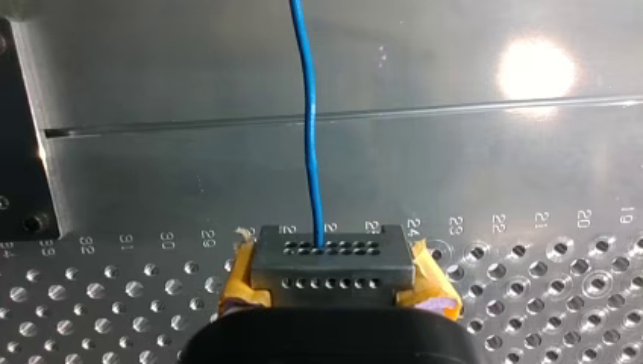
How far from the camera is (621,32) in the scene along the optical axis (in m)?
0.19

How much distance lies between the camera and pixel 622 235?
8.63 inches

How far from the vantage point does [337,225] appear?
22.1 cm

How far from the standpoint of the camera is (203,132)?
0.21 meters

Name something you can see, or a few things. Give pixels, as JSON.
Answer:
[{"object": "blue cable", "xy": [308, 114]}]

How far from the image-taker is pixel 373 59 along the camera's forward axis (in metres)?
0.20

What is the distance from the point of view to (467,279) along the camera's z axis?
0.744 ft

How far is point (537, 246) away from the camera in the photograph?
0.22m

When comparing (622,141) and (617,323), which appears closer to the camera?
(622,141)

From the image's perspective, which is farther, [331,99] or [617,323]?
[617,323]

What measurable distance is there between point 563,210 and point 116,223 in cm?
21.4

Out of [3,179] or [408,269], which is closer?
[408,269]

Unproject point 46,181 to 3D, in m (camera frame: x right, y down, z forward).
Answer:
(-0.128, -0.006, 0.212)

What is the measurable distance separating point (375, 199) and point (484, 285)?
71mm

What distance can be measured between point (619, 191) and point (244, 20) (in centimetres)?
18.7

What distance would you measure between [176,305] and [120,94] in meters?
0.11

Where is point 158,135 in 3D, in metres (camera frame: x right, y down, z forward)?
(-0.076, -0.027, 0.210)

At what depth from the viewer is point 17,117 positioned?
204mm
